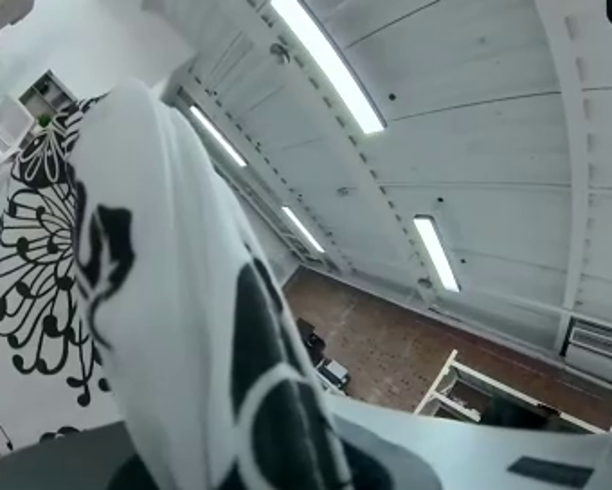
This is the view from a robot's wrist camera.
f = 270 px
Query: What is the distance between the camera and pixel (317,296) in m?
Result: ~5.84 m
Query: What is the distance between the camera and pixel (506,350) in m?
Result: ~3.19 m
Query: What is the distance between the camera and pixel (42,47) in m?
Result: ~1.67 m
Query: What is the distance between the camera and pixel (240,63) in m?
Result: ~2.71 m
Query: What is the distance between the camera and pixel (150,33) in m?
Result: ~2.38 m
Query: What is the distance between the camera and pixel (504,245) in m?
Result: ~2.49 m
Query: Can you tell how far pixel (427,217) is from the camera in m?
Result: ~2.45 m
